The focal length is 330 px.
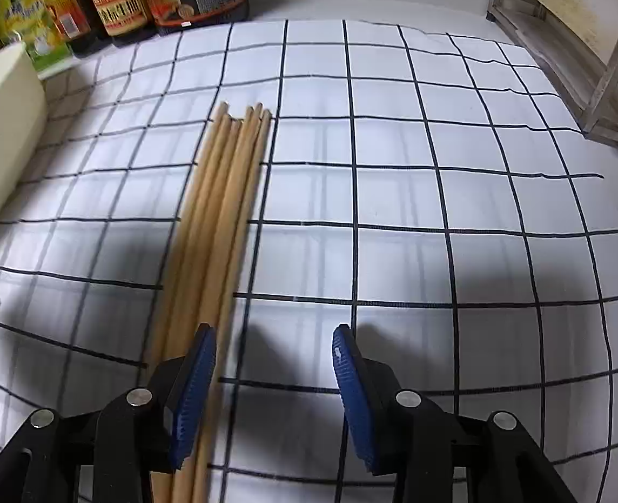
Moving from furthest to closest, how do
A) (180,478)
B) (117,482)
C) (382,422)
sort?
1. (180,478)
2. (382,422)
3. (117,482)

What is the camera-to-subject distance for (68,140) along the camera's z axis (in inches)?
8.30

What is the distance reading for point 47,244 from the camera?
0.165m

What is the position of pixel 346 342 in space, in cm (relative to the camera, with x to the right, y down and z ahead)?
(1.3, 3.1, 11.1)

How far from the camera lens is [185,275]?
151mm

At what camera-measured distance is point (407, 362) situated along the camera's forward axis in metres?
0.131

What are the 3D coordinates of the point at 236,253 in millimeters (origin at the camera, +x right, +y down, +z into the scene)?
(-35, 1, 156)

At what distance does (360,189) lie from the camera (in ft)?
0.562

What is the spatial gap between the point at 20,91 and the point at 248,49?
0.192m

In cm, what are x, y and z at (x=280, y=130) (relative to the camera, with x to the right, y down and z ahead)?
(-1.6, -7.4, 19.3)

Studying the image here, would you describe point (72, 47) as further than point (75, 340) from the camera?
Yes

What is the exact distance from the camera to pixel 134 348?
0.448 ft

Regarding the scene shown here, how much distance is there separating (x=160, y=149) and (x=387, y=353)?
17.9 cm

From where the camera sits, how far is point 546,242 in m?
0.147

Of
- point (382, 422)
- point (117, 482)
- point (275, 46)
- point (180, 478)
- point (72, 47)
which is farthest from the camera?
point (72, 47)

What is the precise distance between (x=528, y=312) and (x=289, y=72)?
0.210 meters

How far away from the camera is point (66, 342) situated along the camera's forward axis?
0.137m

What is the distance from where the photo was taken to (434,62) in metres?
0.210

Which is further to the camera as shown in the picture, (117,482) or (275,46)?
(275,46)

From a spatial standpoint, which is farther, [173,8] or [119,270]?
[173,8]

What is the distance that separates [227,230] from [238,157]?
0.159 ft

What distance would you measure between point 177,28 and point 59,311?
0.270 metres

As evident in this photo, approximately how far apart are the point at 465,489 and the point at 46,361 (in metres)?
0.216
